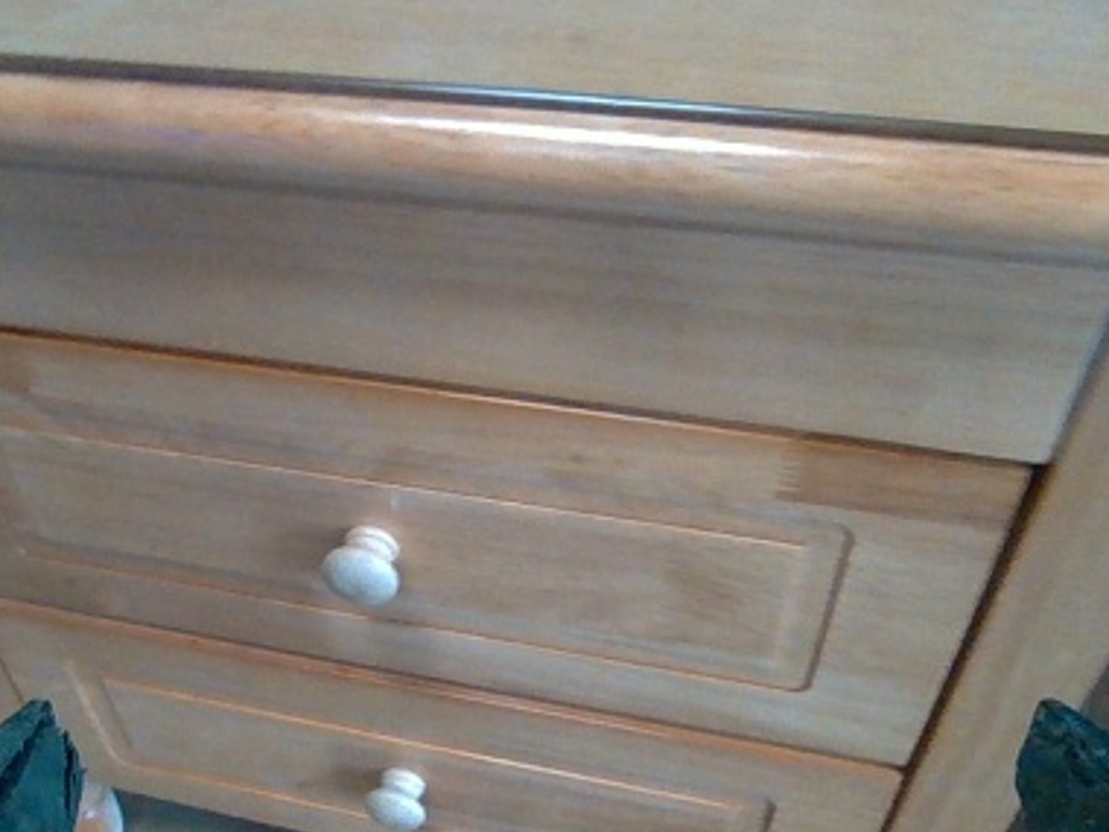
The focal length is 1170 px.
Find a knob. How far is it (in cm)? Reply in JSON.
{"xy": [363, 573], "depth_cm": 36.8}
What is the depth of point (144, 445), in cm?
38.0
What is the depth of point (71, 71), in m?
0.284
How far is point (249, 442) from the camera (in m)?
0.366
